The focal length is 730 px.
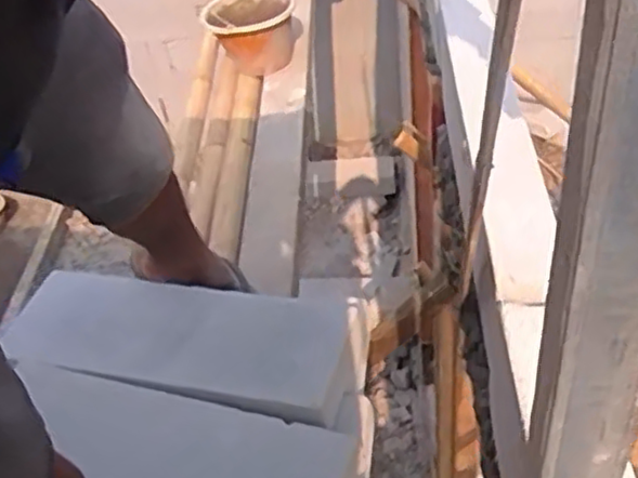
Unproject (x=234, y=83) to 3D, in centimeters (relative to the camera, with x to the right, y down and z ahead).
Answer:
(-21.0, -38.9, 185.3)

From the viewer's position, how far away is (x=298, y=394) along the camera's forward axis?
110.0 centimetres

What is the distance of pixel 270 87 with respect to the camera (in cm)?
186.4

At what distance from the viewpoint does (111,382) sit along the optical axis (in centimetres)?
103.9

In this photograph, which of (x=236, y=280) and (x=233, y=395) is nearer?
(x=233, y=395)

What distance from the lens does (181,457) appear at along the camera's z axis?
3.244 feet

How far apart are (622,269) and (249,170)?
1580mm

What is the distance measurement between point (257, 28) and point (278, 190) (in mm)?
433

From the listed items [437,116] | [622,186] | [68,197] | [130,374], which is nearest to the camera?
[622,186]

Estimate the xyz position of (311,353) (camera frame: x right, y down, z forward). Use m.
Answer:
(-0.011, 0.184, 1.189)

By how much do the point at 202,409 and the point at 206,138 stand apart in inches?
35.13

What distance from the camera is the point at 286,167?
70.03 inches

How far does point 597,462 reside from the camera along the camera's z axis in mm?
284

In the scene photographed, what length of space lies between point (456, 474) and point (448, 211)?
120.0 centimetres

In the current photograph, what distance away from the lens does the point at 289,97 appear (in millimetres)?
1859

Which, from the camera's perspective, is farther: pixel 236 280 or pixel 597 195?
pixel 236 280

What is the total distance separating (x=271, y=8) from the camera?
1.881 meters

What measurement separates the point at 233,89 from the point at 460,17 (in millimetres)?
921

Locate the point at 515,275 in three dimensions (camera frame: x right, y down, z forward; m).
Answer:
(0.184, 0.034, 0.676)

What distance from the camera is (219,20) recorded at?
1816mm

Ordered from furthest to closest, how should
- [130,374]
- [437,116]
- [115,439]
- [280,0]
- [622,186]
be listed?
[280,0]
[437,116]
[130,374]
[115,439]
[622,186]

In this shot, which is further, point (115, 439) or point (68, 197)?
point (115, 439)

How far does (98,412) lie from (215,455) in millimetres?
163
